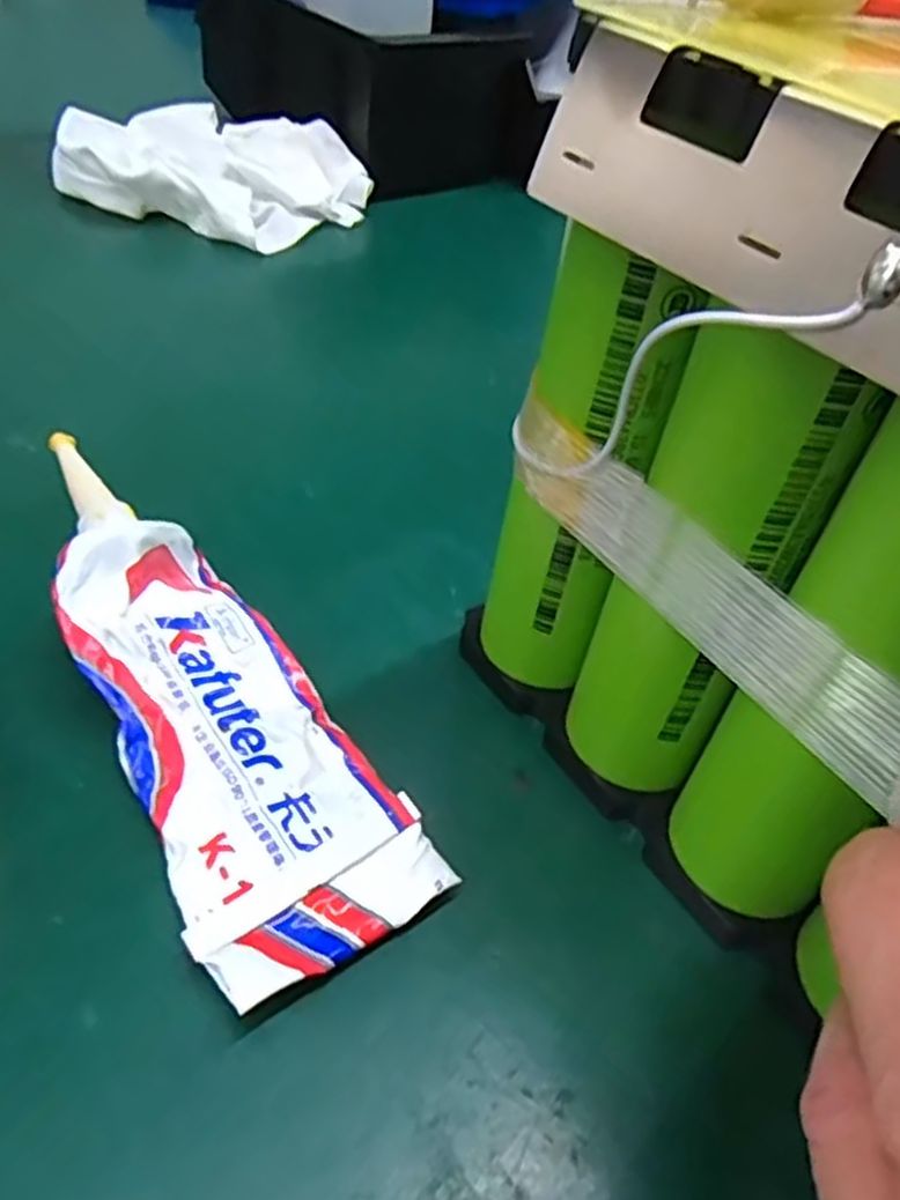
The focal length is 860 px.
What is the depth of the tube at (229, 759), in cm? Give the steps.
Endpoints: (48, 439), (420, 914)
Actual size ≈ 13.4 cm
Apparent size = √((420 - 48)² + (914 - 439)²) = 603 px
Depth = focal length · actual size / apparent size = 860 · 13.4 / 603 = 19.1 cm
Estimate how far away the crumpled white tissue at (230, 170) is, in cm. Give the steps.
Endpoints: (52, 150), (368, 200)
Actual size ≈ 15.5 cm
Apparent size = √((368 - 52)² + (200 - 150)²) = 320 px
Depth = focal length · actual size / apparent size = 860 · 15.5 / 320 = 41.7 cm
